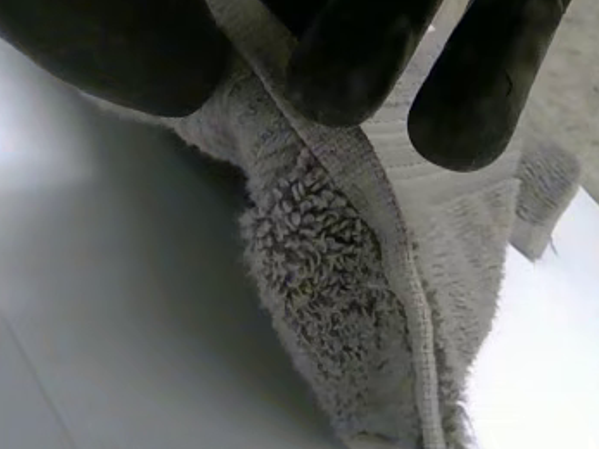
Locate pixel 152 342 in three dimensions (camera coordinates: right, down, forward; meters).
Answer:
(-0.033, 0.027, 0.154)

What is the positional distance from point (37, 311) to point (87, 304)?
0.47 inches

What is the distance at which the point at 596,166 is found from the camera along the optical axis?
23.16 inches

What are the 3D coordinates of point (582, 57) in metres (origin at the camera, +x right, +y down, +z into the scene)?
(0.238, -0.141, 0.579)

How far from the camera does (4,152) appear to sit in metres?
0.158

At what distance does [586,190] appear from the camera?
59.4 cm

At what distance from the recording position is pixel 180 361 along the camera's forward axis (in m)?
0.156

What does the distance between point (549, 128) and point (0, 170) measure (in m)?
0.538

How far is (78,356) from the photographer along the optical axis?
140 mm

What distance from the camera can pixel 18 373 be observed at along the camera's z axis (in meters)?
0.129

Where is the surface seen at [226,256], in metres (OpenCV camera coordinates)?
(-0.020, 0.009, 0.186)

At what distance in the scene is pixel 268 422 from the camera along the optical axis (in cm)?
16.2

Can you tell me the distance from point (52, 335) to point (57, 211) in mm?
33

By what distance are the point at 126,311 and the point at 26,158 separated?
0.149 ft

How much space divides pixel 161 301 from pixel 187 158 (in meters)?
0.052

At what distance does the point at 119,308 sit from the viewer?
6.04 inches

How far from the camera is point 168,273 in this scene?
0.169 m

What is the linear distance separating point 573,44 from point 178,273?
51.4 centimetres
